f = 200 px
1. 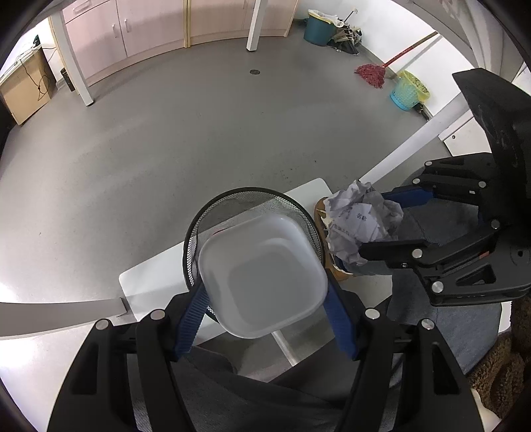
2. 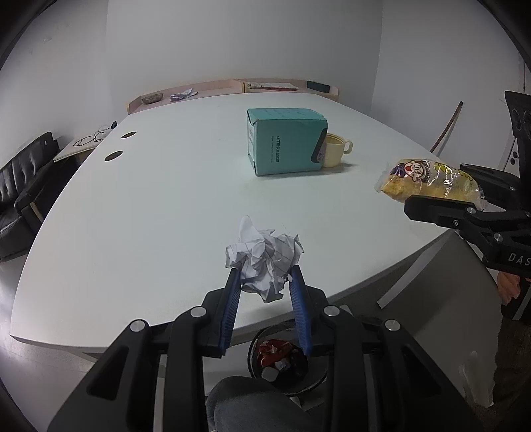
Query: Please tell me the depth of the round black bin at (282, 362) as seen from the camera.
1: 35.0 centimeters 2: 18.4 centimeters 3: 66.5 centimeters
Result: 3: 66.5 centimeters
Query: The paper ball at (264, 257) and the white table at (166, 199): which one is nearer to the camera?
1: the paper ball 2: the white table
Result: 1: the paper ball
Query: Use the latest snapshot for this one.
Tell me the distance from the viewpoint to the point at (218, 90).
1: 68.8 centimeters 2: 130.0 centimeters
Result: 2: 130.0 centimeters
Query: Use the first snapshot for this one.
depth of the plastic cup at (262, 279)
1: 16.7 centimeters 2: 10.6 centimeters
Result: 2: 10.6 centimeters
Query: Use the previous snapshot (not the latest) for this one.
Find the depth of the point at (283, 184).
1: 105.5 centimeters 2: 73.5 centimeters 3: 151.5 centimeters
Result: 2: 73.5 centimeters
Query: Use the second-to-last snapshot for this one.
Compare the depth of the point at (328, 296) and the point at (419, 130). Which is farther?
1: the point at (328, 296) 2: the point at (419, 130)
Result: 2: the point at (419, 130)
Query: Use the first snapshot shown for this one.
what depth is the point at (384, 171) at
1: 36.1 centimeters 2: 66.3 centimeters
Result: 2: 66.3 centimeters
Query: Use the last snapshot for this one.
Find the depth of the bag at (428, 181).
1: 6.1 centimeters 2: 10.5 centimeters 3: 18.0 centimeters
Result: 2: 10.5 centimeters
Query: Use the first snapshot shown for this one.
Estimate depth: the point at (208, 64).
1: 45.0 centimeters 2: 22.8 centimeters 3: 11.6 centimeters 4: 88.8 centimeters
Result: 4: 88.8 centimeters
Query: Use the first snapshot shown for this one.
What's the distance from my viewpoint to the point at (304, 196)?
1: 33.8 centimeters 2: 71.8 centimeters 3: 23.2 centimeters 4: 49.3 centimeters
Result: 2: 71.8 centimeters
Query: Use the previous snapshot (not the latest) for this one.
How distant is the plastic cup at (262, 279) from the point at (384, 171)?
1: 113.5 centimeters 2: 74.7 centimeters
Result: 2: 74.7 centimeters
